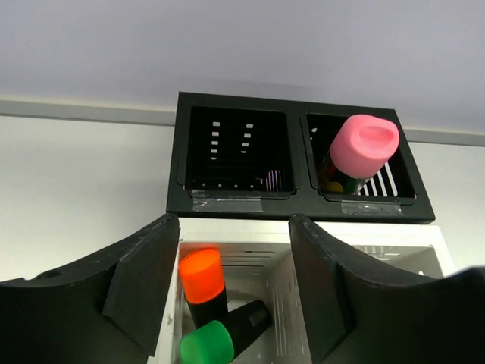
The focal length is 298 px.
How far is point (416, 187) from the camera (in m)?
0.222
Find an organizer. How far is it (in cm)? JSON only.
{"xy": [226, 205], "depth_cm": 19.1}
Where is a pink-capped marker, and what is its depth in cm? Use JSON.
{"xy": [364, 145], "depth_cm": 20.9}
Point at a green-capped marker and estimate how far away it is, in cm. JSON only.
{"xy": [207, 344], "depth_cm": 17.1}
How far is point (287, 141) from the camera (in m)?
0.227
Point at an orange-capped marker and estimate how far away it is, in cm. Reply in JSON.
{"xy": [201, 277], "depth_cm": 17.8}
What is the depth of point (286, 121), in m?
0.235
